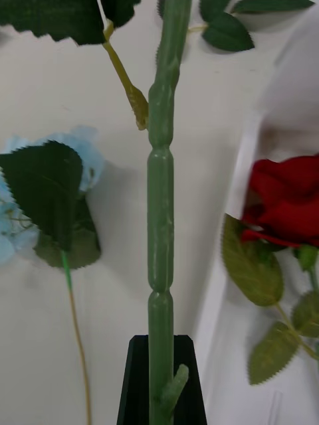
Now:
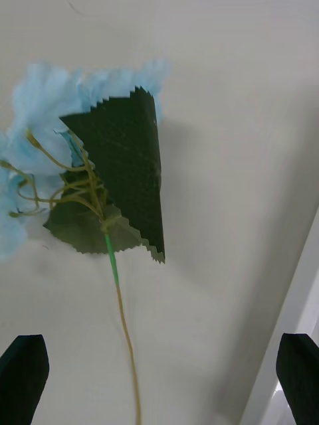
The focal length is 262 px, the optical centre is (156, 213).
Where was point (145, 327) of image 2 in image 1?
[97, 336]
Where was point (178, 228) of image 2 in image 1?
[123, 247]
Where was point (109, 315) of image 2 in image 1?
[71, 323]
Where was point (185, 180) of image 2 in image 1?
[128, 208]
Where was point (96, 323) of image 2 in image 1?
[61, 331]
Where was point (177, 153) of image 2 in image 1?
[123, 189]
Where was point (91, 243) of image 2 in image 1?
[62, 261]
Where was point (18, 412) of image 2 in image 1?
on the gripper
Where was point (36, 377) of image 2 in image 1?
on the gripper
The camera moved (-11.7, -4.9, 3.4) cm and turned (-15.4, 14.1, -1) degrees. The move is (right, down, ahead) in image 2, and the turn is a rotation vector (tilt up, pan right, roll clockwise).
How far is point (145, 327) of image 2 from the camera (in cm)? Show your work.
Same point in image 1: (97, 336)
Lens distortion: small
Without the rotation = (97, 336) rotated by (15.4, -14.1, 1) degrees = (30, 263)
Shift in x = 30 - 145 = -115 px
Pixels from centre = 30 - 156 = -126 px
Depth = (focal length * move right - pixels from centre * move ahead) / shift = (262 * (-11.7) - (-126) * 3.4) / (-115) = (-3065.4 - (-428.4)) / (-115) = -2637 / (-115) = 22.9 cm
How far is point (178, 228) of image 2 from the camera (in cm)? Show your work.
Same point in image 1: (123, 247)
Lens distortion: small
Without the rotation = (123, 247) rotated by (15.4, -14.1, 1) degrees = (53, 174)
Shift in x = 53 - 178 = -125 px
Pixels from centre = 53 - 156 = -103 px
Depth = (focal length * move right - pixels from centre * move ahead) / shift = (262 * (-11.7) - (-103) * 3.4) / (-125) = (-3065.4 - (-350.2)) / (-125) = -2715.2 / (-125) = 21.7 cm
